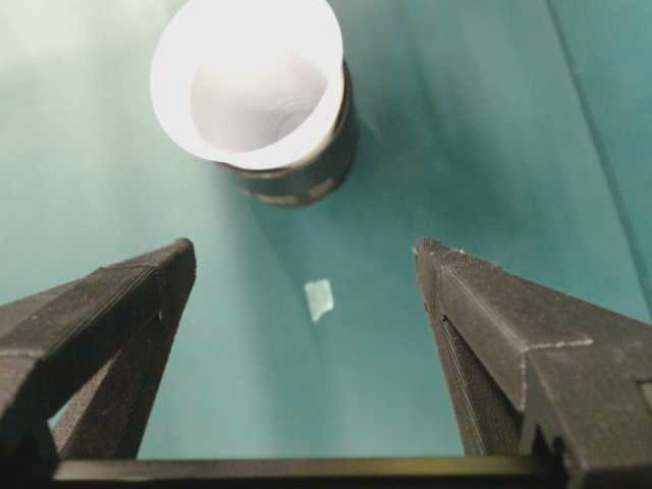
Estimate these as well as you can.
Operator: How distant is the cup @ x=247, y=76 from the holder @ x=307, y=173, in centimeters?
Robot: Best guess: 5.5 cm.
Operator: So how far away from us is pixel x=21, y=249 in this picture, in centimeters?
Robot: Looks like 36.3 cm.
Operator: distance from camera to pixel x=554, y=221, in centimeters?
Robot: That's 32.8 cm.
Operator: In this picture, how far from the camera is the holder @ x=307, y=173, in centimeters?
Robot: The depth is 30.5 cm.
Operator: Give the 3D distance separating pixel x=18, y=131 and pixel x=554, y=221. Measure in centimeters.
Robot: They're about 29.6 cm apart.
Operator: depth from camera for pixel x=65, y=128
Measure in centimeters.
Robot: Pixel x=65, y=128 sits about 37.2 cm away.
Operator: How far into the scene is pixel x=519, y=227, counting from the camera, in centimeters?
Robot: Approximately 33.0 cm.
